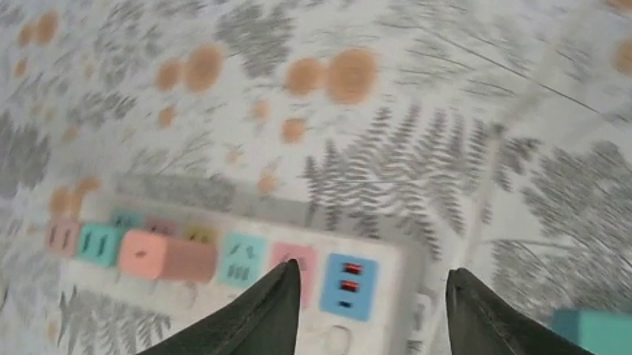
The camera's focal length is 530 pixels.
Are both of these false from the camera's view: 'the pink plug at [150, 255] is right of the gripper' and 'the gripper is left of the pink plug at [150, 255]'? yes
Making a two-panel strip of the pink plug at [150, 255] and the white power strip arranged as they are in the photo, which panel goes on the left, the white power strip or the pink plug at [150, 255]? the pink plug
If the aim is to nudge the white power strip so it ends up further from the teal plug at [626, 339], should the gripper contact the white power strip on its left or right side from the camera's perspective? right
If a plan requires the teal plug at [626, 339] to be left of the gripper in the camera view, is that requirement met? no
